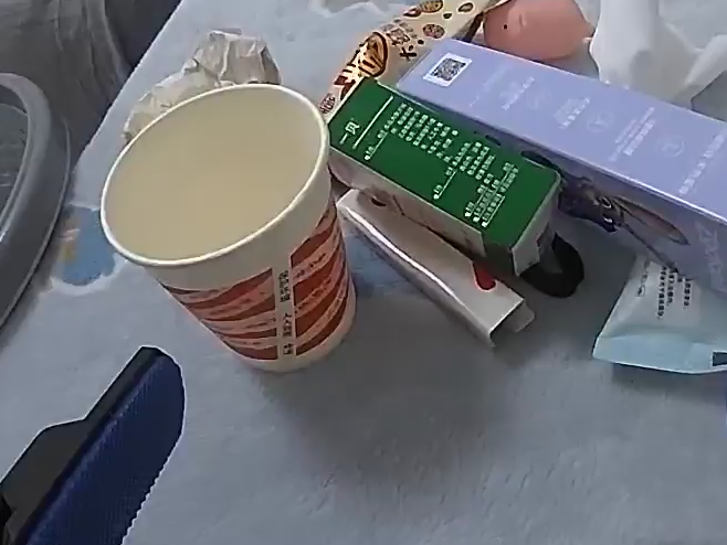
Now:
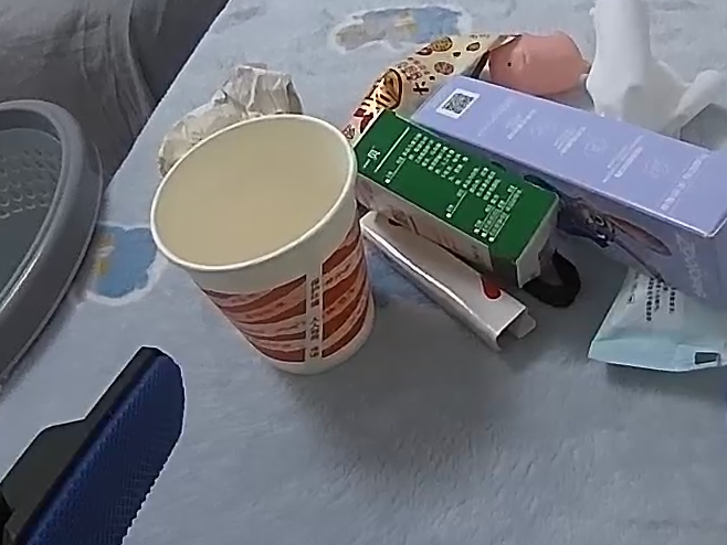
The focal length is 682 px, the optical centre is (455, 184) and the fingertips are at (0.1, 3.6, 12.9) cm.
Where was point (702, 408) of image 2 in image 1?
[713, 413]
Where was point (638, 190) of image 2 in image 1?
[650, 170]
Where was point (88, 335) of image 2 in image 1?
[53, 327]
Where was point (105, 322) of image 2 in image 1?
[71, 312]
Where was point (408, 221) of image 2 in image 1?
[392, 202]
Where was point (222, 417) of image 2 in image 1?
[191, 419]
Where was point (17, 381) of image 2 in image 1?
out of view
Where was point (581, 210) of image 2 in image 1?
[586, 191]
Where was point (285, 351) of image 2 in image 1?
[255, 348]
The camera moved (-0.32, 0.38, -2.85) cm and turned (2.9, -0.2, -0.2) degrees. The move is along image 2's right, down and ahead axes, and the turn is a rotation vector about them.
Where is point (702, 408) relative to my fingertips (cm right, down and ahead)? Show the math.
Same point in image 1: (713, 413)
Lens distortion: large, but it mostly cancels out here
With the camera's turn undone = (713, 413) rotated by (-2.9, 0.2, 0.2) degrees = (720, 453)
Parallax in y = 453 - 408 = 45 px
Pixels from centre = 453 - 184 = 269 px
Depth = (focal length × move down - pixels from centre × move ahead) / parallax = (682 × 0.38 - 269 × (-2.85)) / 45 = (259.16 - (-766.65)) / 45 = 1025.81 / 45 = 22.8 cm
Right of the camera ≈ 9.0 cm
Down from the camera ≈ 8.2 cm
Offset = (right, down, depth) - fingertips = (9.0, 8.2, 22.8) - (0.1, 3.6, 12.9) = (8.9, 4.6, 9.9) cm
Between the fingers? no
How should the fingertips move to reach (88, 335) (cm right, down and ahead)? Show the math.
Same point in image 1: (53, 327)
Lens distortion: too large to triangulate
Estimated depth ≈ 27.9 cm
Right of the camera ≈ -17.1 cm
Down from the camera ≈ 7.1 cm
Offset = (right, down, depth) - fingertips = (-17.1, 7.1, 27.9) - (0.1, 3.6, 12.9) = (-17.2, 3.5, 15.0) cm
Between the fingers? no
